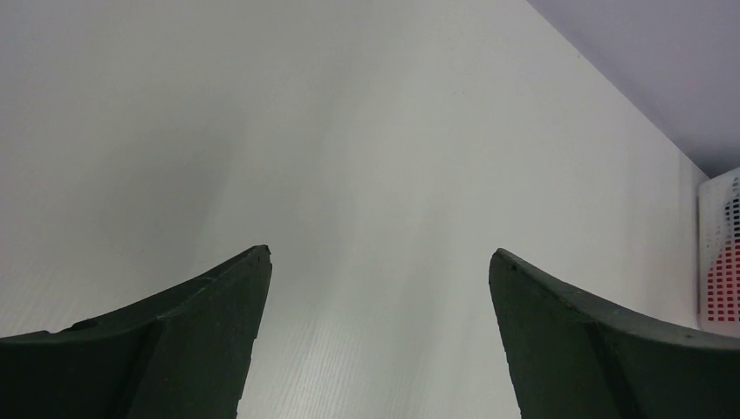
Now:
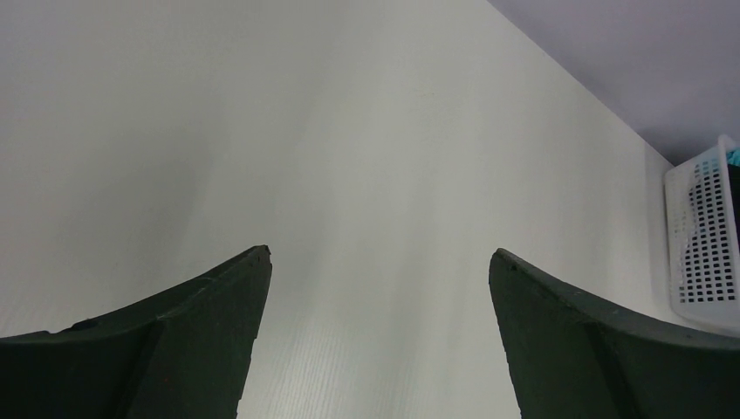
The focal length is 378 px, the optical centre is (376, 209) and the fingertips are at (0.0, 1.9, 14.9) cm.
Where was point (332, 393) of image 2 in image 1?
[347, 389]
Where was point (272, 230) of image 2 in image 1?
[288, 229]
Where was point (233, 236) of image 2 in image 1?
[250, 234]
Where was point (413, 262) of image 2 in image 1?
[428, 264]
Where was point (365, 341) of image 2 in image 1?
[380, 340]
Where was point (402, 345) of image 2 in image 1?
[417, 344]
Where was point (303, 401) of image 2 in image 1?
[318, 395]
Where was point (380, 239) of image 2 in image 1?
[395, 240]
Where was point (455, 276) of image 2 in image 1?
[469, 279]
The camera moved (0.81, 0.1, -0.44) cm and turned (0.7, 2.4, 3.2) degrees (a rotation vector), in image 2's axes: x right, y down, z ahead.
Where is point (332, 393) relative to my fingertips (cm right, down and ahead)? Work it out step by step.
Match in image 1: (347, 389)
Lens distortion: small
Without the rotation = (347, 389) rotated by (-0.7, -2.4, -3.2) degrees = (341, 397)
Parallax in x = 341 - 332 = 9 px, too small to triangulate
Depth by eye ≈ 30.4 cm
Right of the camera = (x - centre x) * depth / focal length = (332 - 376) * 30.4 / 378 = -3.5 cm
Down from the camera = (y - centre y) * depth / focal length = (393 - 209) * 30.4 / 378 = 14.8 cm
From the fingertips = (right, down, depth) - fingertips = (-3.5, 14.8, 30.4) - (0.0, 1.9, 14.9) = (-3.5, 12.9, 15.5) cm
Between the fingers? no
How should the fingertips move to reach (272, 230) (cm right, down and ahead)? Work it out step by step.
Match in image 1: (288, 229)
Lens distortion: small
Without the rotation = (288, 229) rotated by (-0.7, -2.4, -3.2) degrees = (272, 239)
Parallax in y = 239 - 230 = 9 px, too small to triangulate
Depth by eye ≈ 30.6 cm
Right of the camera = (x - centre x) * depth / focal length = (272 - 376) * 30.6 / 378 = -8.4 cm
Down from the camera = (y - centre y) * depth / focal length = (230 - 209) * 30.6 / 378 = 1.7 cm
From the fingertips = (right, down, depth) - fingertips = (-8.4, 1.7, 30.6) - (0.0, 1.9, 14.9) = (-8.4, -0.2, 15.7) cm
Between the fingers? no
